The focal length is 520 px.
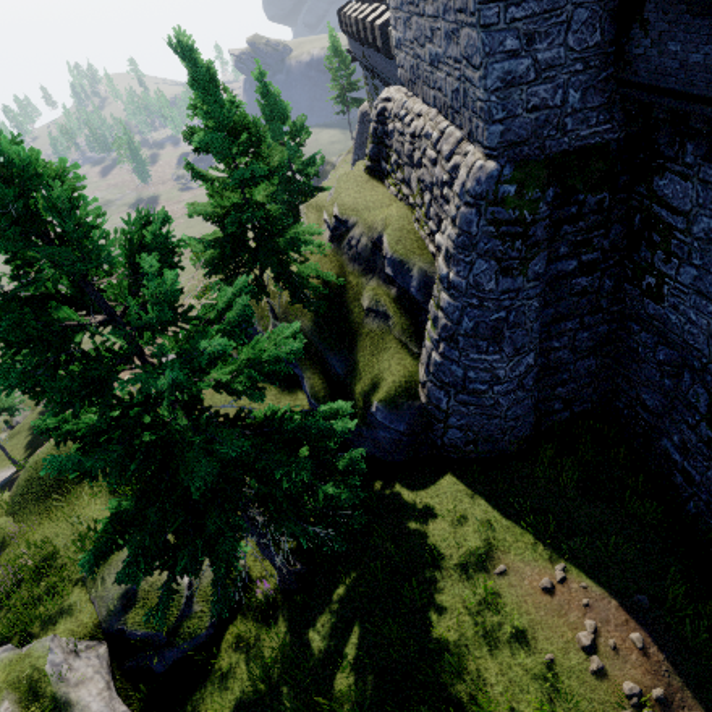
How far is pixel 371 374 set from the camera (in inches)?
645

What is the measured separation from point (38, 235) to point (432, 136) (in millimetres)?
11056

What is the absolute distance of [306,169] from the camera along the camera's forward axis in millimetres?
32585

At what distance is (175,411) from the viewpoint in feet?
29.0

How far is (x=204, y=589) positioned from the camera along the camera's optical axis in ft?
44.5

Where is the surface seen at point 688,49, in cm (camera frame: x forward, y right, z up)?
(879, 600, 554)

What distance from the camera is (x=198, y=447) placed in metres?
7.90

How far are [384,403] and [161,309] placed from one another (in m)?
8.85

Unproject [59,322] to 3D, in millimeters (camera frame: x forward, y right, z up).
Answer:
(7429, -4143, 490)

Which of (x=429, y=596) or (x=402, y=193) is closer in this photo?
(x=429, y=596)

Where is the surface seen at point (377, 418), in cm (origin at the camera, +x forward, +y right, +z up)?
(1541, 67, -179)

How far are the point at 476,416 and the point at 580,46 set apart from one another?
9.09 m

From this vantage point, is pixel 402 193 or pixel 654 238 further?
pixel 402 193

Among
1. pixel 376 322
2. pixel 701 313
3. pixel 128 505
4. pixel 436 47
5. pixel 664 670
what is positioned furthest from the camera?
pixel 376 322

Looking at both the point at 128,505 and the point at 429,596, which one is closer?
the point at 128,505

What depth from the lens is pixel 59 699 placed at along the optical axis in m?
11.0

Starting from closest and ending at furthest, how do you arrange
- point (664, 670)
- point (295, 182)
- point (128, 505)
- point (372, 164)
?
point (128, 505) → point (664, 670) → point (372, 164) → point (295, 182)

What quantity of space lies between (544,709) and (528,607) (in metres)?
1.84

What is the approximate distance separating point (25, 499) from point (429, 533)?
562 inches

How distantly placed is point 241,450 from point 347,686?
6626mm

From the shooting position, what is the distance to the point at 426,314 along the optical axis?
52.5 ft

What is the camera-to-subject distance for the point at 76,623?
1304 centimetres

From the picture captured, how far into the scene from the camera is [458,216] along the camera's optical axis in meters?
12.3
